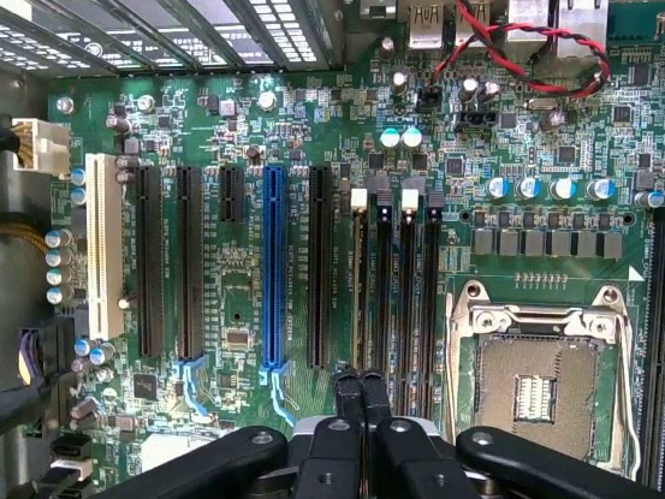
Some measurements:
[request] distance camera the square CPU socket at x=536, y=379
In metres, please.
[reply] About 0.209 metres from the camera.
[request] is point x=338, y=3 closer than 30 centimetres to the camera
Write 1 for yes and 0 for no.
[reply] 1
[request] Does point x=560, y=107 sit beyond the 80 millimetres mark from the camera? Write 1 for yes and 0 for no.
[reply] 1
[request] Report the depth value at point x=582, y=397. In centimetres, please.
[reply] About 20.7 centimetres from the camera.
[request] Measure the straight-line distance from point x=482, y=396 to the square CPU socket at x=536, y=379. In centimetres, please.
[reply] Roughly 2.4 centimetres in a straight line.
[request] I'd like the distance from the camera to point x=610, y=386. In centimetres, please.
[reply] Estimated at 20.6 centimetres.
